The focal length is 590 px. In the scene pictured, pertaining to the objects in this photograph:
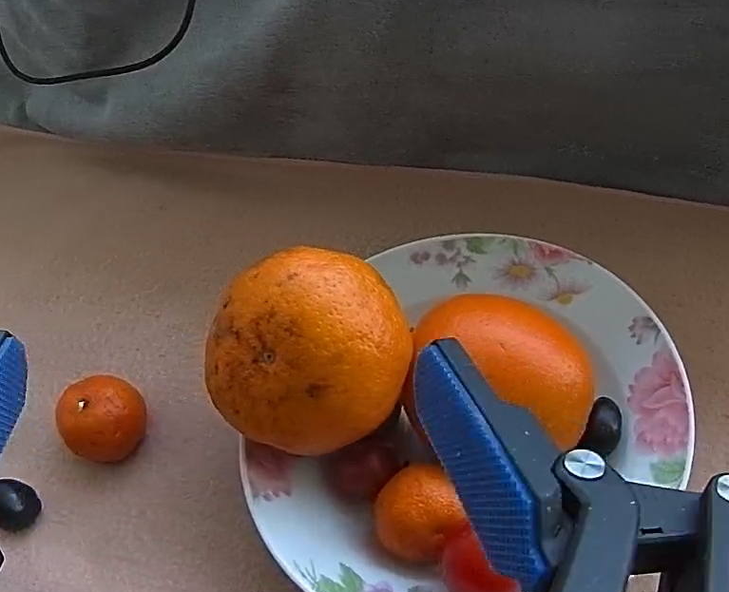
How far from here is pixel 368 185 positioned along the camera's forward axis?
322 mm

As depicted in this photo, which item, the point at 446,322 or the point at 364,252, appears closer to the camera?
the point at 446,322

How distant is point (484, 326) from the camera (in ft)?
0.650

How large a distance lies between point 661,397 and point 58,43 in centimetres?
38.7

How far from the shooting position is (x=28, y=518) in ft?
0.699

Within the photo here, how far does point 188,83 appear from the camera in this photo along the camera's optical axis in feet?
0.976

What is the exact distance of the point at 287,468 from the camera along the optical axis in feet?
0.713

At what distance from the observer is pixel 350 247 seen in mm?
306

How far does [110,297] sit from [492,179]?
22.0 cm

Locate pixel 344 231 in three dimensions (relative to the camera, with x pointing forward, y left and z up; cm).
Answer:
(31.3, 1.1, 3.5)

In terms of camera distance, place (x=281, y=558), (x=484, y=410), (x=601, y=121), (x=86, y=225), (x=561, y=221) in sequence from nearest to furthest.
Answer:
(x=484, y=410), (x=281, y=558), (x=601, y=121), (x=561, y=221), (x=86, y=225)

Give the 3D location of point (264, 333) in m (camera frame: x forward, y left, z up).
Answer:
(0.182, 0.031, -0.012)

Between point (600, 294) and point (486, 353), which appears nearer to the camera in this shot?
point (486, 353)

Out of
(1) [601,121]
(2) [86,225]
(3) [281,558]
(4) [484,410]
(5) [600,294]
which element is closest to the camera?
(4) [484,410]

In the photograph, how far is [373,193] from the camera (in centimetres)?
31.9

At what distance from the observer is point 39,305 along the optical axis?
0.979 ft

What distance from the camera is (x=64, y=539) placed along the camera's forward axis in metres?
0.215

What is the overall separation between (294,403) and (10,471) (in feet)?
0.528

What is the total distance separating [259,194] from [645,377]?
0.767 ft

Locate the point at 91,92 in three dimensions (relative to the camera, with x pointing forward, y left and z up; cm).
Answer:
(34.1, 17.9, 13.4)

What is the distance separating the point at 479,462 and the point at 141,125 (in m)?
0.311

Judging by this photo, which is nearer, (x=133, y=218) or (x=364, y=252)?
(x=364, y=252)

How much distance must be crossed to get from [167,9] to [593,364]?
279mm
